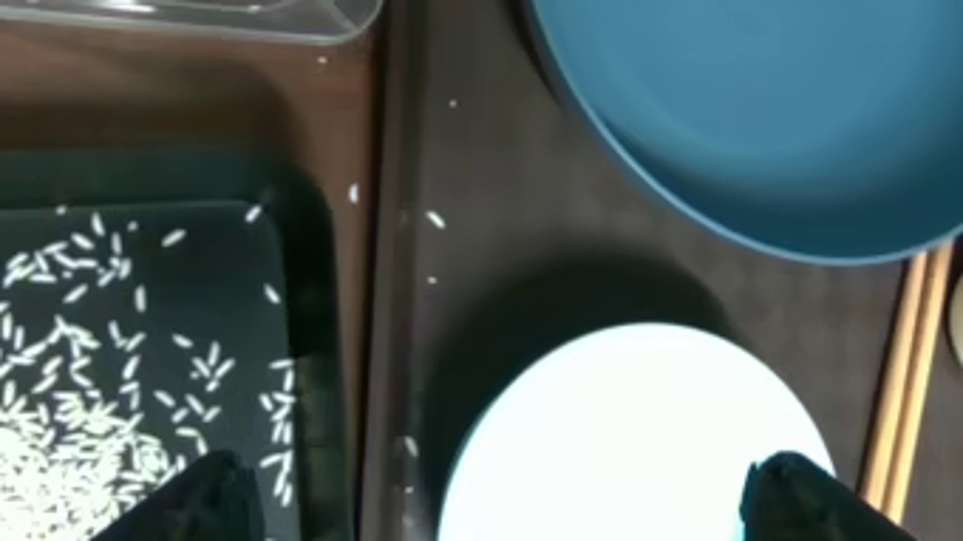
- end effector to the black tray at (239, 278) axial: 159 mm
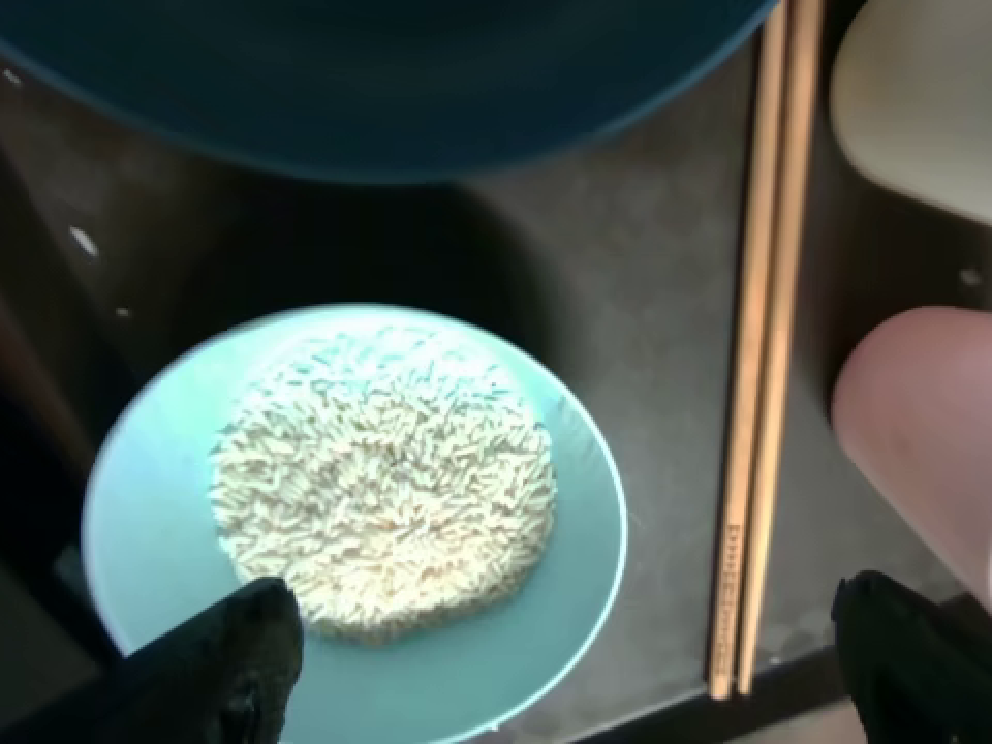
- end effector to the bowl at (430, 689) axial: 58 mm
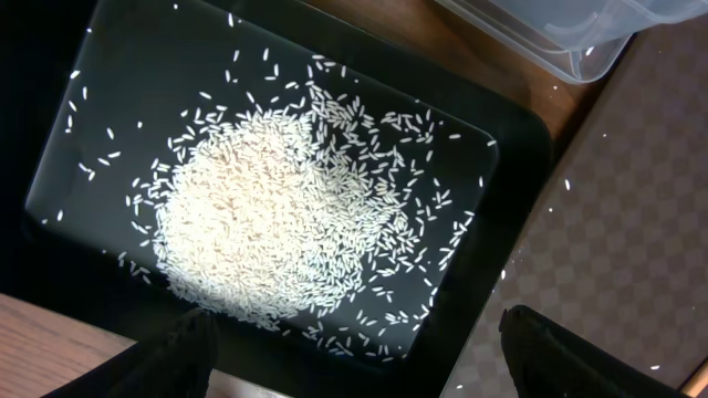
- end effector to the shallow black tray at (72, 282) axial: 87 mm
